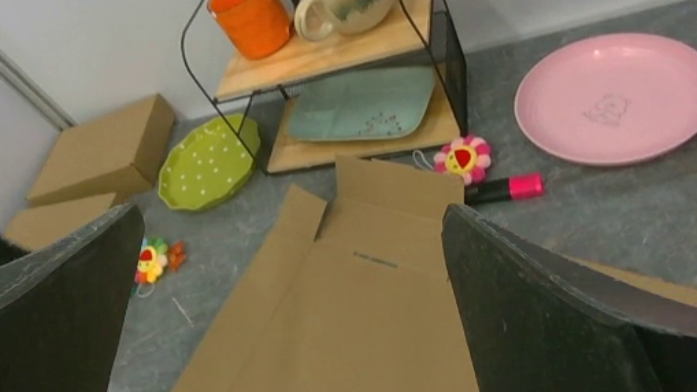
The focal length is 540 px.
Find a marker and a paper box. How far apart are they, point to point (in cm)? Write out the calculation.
Marker: at (526, 187), depth ≈ 57.9 cm
Paper box: at (115, 152), depth ≈ 94.5 cm
Gap across the image ≈ 57.0 cm
Depth gap = 94.5 − 57.9 = 36.6 cm
Straight-line distance = √(gap across the image² + depth gap²) = √(57.0² + 36.6²) = 67.7 cm
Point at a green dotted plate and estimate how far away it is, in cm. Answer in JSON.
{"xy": [210, 163], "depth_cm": 88.1}
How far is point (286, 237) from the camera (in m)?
0.706
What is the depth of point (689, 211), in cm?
49.8
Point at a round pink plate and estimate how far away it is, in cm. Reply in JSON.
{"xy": [611, 99], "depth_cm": 61.3}
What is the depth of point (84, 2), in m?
0.888
